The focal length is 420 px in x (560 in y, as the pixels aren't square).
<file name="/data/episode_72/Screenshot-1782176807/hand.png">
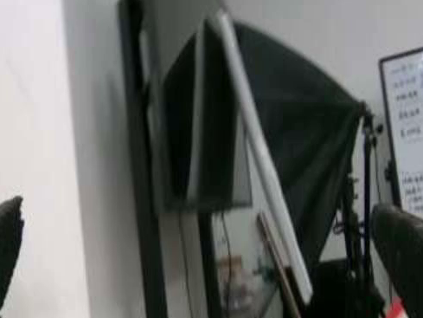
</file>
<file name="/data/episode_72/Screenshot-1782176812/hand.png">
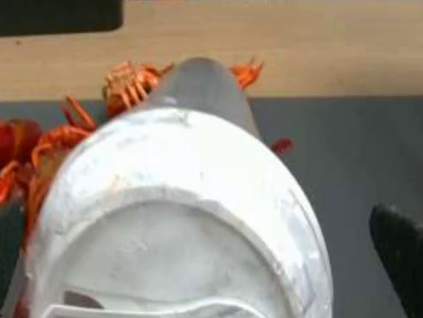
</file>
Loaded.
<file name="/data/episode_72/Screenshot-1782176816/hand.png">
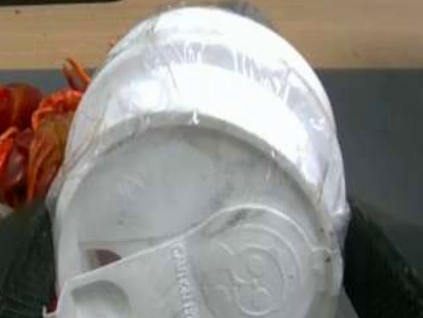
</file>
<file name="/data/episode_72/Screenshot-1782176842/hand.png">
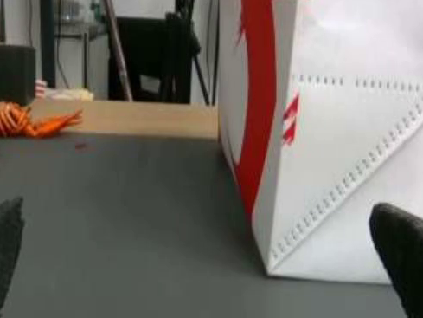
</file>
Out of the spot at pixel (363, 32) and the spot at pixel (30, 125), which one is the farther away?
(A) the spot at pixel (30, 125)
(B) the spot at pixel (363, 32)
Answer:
A
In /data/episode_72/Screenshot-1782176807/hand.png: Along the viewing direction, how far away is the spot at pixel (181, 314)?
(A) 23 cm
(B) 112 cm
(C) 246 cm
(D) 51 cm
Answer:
B
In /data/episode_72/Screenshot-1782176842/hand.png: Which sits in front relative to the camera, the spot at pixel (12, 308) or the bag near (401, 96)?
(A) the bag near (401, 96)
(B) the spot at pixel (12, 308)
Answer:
B
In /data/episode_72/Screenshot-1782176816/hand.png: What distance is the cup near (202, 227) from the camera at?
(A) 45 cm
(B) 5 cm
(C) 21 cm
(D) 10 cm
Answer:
D
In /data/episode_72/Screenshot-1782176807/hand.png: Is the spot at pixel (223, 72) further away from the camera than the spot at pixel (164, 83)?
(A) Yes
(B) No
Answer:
A
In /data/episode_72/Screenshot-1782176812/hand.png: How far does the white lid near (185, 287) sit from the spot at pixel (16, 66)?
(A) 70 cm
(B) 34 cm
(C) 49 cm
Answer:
B
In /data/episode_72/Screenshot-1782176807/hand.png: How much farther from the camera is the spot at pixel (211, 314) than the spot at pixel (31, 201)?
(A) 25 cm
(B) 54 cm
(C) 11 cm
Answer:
B
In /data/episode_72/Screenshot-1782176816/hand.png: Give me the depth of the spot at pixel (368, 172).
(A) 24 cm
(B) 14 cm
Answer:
A
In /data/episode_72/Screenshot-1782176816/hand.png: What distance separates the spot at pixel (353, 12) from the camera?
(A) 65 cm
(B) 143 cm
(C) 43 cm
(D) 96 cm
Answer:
C
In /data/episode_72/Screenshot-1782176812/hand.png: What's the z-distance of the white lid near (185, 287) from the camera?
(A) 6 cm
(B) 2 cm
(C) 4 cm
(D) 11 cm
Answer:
D
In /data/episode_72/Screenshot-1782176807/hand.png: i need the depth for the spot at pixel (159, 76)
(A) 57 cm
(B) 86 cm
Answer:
B
